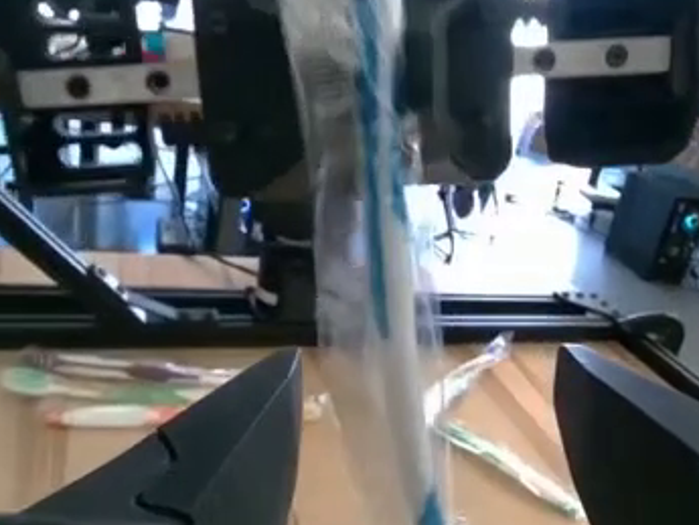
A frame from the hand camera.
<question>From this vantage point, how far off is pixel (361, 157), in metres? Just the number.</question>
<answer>0.106</answer>
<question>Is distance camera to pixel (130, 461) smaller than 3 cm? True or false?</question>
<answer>False</answer>
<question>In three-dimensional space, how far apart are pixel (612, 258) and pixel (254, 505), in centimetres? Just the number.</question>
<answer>378.8</answer>
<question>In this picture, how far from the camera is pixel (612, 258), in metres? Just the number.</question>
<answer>3.572</answer>
